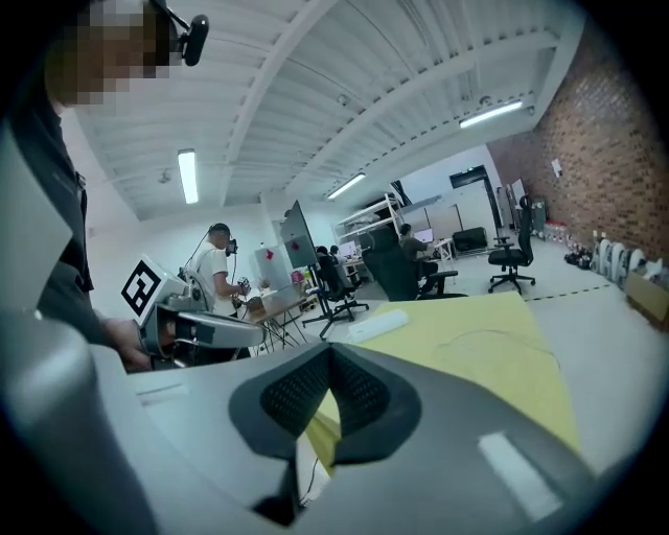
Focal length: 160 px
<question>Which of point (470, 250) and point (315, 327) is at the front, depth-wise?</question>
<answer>point (315, 327)</answer>
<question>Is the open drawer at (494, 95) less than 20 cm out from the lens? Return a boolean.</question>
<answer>I don't see any open drawer in this image.</answer>
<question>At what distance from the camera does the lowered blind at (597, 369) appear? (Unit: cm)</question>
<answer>The camera can't see the lowered blind from here.</answer>
